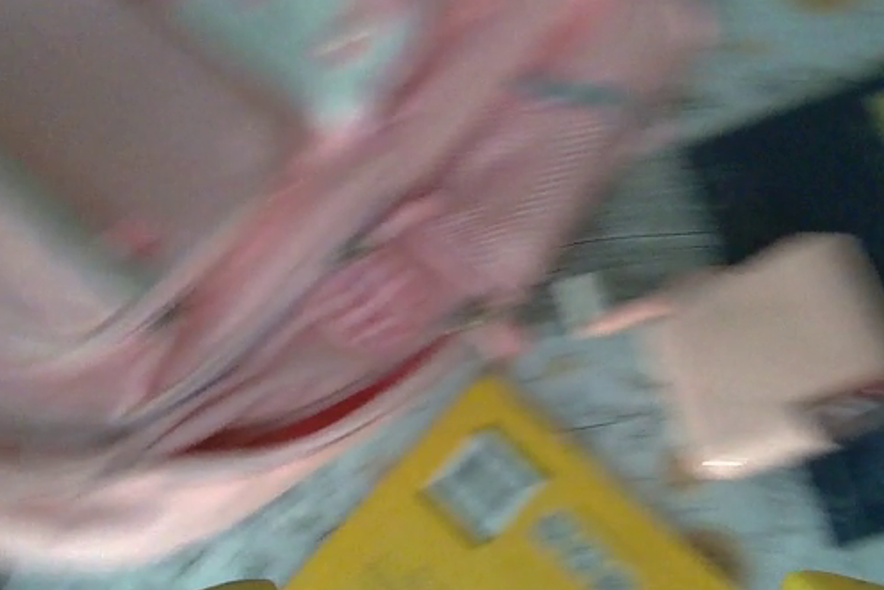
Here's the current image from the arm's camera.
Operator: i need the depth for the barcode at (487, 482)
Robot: 28.0 cm
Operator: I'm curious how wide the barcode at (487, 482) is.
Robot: 3.5 cm
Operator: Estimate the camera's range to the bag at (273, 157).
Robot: 27.8 cm
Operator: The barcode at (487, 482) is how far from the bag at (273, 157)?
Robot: 15.6 cm
